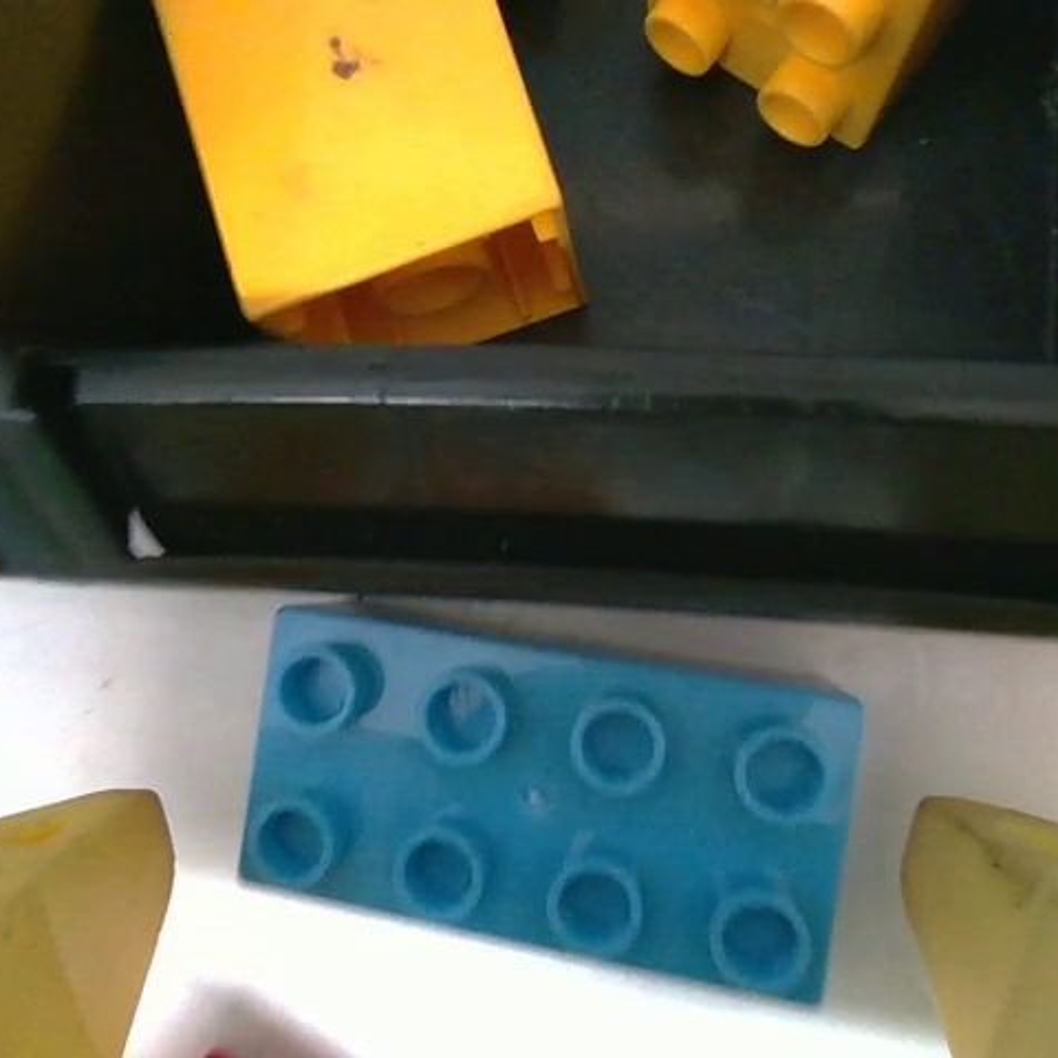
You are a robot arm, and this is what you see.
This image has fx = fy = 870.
[request] Someone behind the camera is looking at the yellow lego at (386,197). Which way should they turn their head to see the blue lego at (635,814), left or right?
[reply] right
[request] Does a tool sliding straight from the blue lego at (635,814) to the yellow lego at (386,197) move toward the image's left edge?
[reply] yes
